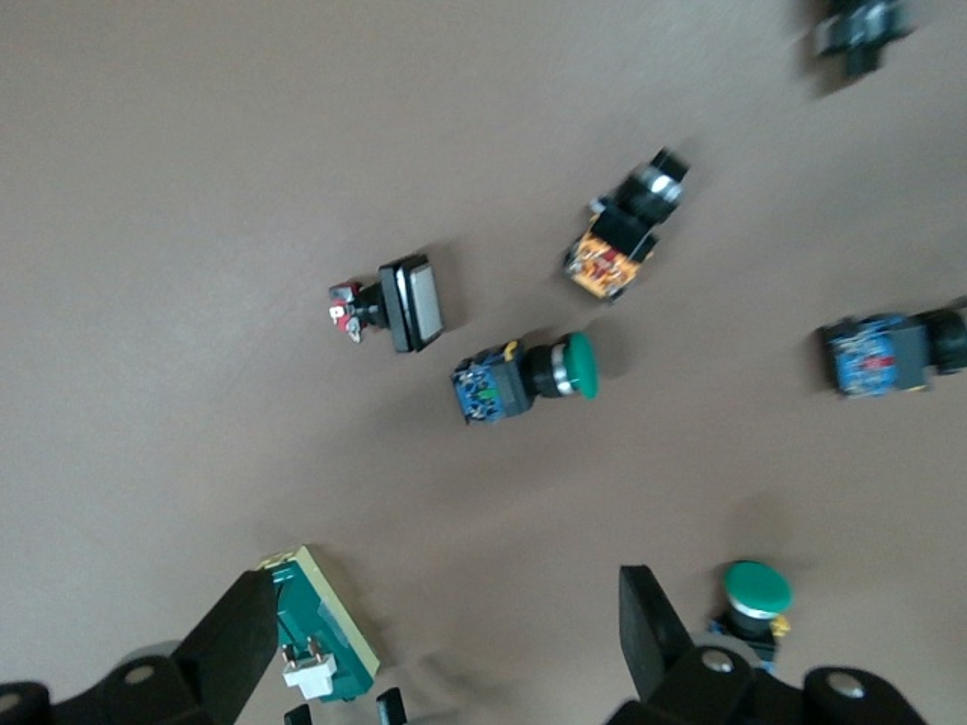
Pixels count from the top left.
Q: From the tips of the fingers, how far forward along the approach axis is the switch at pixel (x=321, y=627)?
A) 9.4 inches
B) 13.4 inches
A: A
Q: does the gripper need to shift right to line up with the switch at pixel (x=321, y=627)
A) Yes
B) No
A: B
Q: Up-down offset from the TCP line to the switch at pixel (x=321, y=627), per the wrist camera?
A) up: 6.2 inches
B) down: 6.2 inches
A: B
